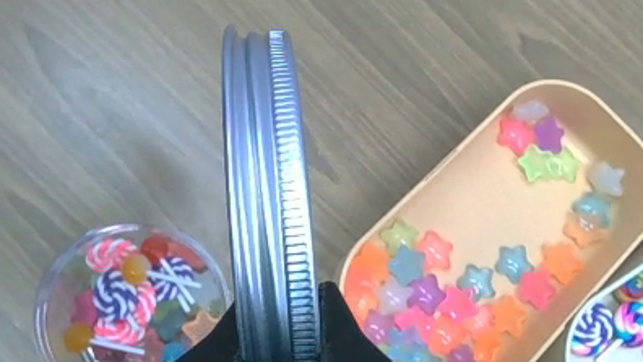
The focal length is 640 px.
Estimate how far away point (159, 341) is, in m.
0.312
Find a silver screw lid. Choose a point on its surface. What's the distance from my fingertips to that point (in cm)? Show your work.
Where the fingertips would meet: pixel (291, 297), depth ≈ 14.9 cm
Silver screw lid: pixel (268, 193), depth ≈ 9.8 cm
Ahead = object depth - fingertip depth = 9.8 - 14.9 = -5.1 cm
Right of the fingertips ≈ -0.1 cm
Down from the fingertips ≈ -2.3 cm
Total distance = sqrt(ahead^2 + right^2 + down^2) = sqrt((-5.1)^2 + (-0.1)^2 + (-2.3)^2) = 5.6 cm
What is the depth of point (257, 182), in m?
0.099
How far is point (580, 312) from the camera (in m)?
0.317
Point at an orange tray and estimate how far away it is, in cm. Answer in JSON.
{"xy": [478, 200], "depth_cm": 36.4}
